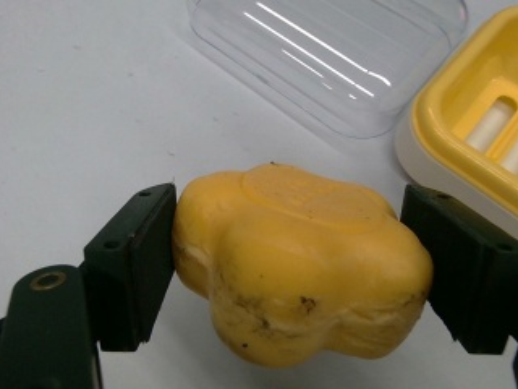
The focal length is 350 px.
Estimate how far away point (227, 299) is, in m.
0.071
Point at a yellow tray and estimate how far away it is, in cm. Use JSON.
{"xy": [505, 117], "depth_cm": 16.3}
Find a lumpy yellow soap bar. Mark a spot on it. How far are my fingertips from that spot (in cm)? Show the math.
Where the fingertips would meet: at (286, 214), depth ≈ 11.2 cm
Lumpy yellow soap bar: at (303, 260), depth ≈ 6.8 cm
Ahead = object depth − fingertip depth = 6.8 − 11.2 = -4.4 cm
Right of the fingertips ≈ 0.0 cm
Down from the fingertips ≈ 0.6 cm
Distance = √(ahead² + right² + down²) = √((-4.4)² + 0.0² + 0.6²) = 4.4 cm
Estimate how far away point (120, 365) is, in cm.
13.0
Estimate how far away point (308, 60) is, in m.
0.186
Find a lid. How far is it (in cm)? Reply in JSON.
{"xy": [345, 55], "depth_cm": 18.7}
